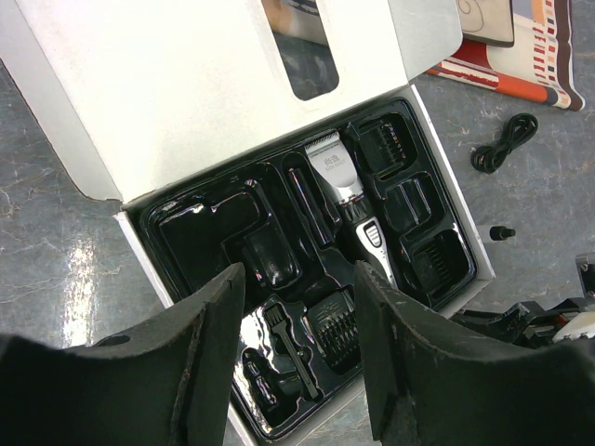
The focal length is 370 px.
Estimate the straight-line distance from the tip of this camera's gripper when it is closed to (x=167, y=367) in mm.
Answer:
87

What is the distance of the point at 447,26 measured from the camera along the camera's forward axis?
0.286m

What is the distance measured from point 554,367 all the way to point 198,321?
2.88 inches

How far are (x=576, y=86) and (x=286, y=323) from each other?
1.865 feet

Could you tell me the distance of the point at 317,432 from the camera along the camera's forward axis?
1.106ft

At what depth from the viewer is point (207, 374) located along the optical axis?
92 mm

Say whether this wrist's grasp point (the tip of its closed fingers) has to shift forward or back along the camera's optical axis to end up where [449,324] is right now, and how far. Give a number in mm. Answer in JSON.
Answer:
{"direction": "back", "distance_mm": 63}

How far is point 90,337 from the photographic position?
0.269 m

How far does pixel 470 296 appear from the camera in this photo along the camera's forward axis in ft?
1.136

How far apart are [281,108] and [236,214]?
0.095 meters

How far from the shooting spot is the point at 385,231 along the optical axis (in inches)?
12.98

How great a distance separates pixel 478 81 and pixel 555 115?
0.556ft

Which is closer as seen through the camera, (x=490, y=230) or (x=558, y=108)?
(x=490, y=230)

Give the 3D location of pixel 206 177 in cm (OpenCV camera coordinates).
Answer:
(-7.1, -3.5, 26.8)

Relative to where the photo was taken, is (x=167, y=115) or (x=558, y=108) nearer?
(x=167, y=115)

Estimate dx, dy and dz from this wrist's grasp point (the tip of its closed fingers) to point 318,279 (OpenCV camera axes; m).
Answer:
(0.015, 0.026, 0.150)

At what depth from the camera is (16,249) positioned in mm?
254

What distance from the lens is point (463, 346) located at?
68mm

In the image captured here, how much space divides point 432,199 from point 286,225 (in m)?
0.147

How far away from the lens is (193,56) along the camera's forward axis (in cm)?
23.8

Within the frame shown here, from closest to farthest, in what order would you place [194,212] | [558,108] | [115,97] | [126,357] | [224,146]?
1. [126,357]
2. [115,97]
3. [224,146]
4. [194,212]
5. [558,108]

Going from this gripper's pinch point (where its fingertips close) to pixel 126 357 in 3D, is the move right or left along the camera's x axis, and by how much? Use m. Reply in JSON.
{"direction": "left", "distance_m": 0.024}

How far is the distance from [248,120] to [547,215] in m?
0.442

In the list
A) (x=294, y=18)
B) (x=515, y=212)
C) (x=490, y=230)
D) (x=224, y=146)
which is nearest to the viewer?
(x=224, y=146)

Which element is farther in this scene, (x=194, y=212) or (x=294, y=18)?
(x=294, y=18)

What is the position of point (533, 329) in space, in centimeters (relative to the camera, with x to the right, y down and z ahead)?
(17.4, 7.9, 27.1)

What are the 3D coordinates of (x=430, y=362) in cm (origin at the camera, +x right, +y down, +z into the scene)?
(2.2, 2.3, 6.1)
